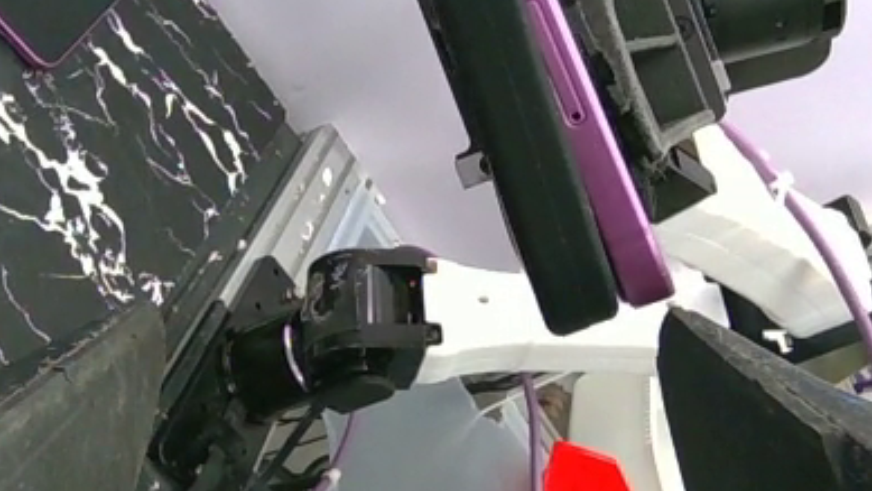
Prompt: Is the purple case at column 583, row 155 at a distance of less than 21 millimetres from the tips of the gripper fingers?
Response: no

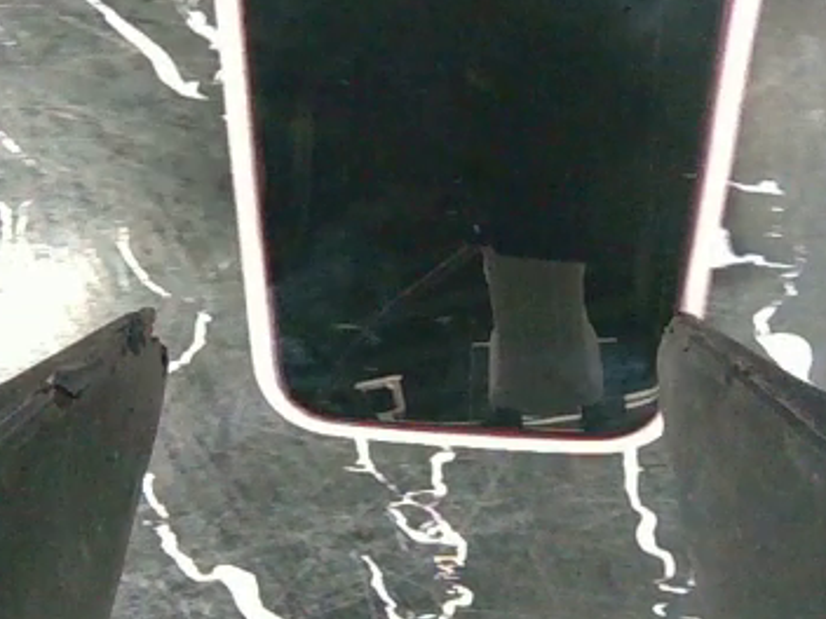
Prompt: Is the phone at column 486, row 36 at a distance of less than 60 millimetres from the tips of the gripper fingers?
Response: yes

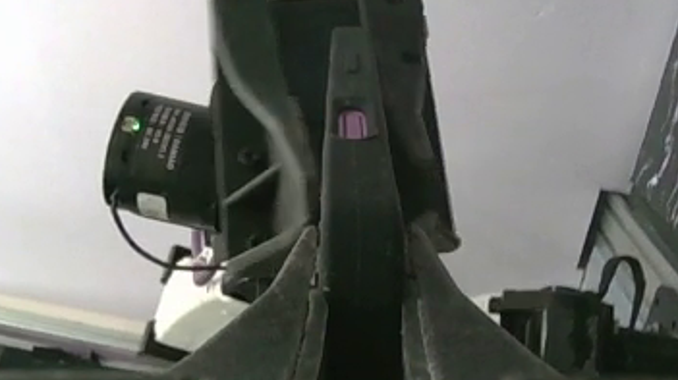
Prompt: Is the phone at column 362, row 255 at a distance of less than 65 millimetres from the tips of the gripper fingers?
Response: yes

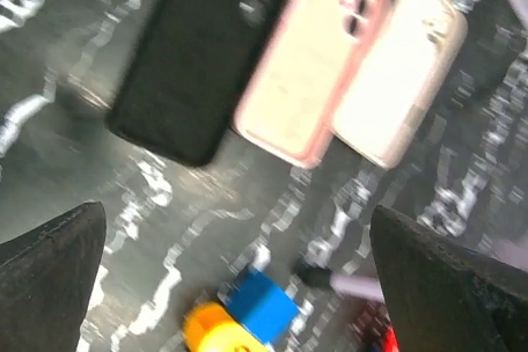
Prompt: Is the black phone case at column 199, row 42 at a distance of less than 260 millimetres from the tips of the gripper fingers?
Response: yes

